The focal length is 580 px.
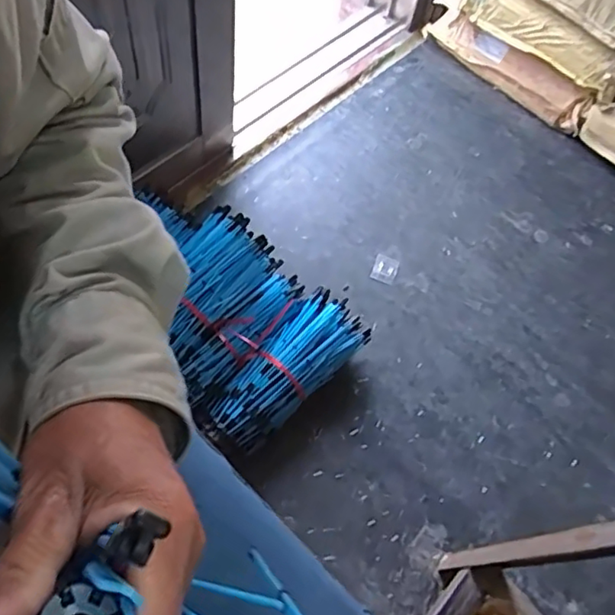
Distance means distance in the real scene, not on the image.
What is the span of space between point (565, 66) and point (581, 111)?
0.103 m

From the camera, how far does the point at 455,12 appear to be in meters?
1.293

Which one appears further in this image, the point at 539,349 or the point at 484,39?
the point at 484,39

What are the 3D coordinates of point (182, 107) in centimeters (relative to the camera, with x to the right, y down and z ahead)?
(-22.6, -36.3, 100.9)

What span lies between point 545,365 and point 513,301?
5.10 inches

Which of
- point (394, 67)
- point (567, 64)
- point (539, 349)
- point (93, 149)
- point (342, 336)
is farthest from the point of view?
point (394, 67)

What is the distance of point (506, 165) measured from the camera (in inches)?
50.21

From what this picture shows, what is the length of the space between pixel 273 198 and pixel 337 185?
0.139 m

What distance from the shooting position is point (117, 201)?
27.1cm

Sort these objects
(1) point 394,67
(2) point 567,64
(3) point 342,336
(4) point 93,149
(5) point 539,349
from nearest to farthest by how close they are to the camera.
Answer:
(4) point 93,149
(3) point 342,336
(5) point 539,349
(2) point 567,64
(1) point 394,67

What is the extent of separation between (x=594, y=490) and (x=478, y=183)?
619mm

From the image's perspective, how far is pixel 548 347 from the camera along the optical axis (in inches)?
43.13

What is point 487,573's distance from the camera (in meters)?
0.810

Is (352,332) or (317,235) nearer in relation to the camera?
(352,332)

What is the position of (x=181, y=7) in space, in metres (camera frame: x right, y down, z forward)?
(-0.191, -0.458, 0.839)

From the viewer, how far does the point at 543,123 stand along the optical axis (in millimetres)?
1336

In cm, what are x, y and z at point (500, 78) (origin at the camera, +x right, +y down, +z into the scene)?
(44.6, -53.4, 135.2)

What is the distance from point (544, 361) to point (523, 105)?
24.76 inches

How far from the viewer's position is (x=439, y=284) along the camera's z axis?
111.4 cm

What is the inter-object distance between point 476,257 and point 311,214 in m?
0.338

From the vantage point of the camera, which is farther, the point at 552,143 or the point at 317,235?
the point at 552,143

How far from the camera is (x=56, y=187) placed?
0.877ft

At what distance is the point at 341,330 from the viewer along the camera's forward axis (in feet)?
3.157
